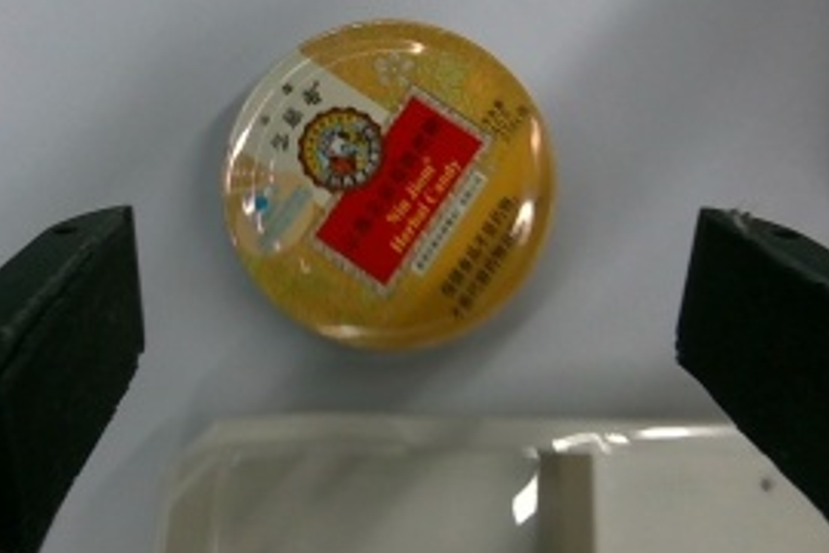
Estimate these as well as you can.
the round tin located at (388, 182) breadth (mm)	70
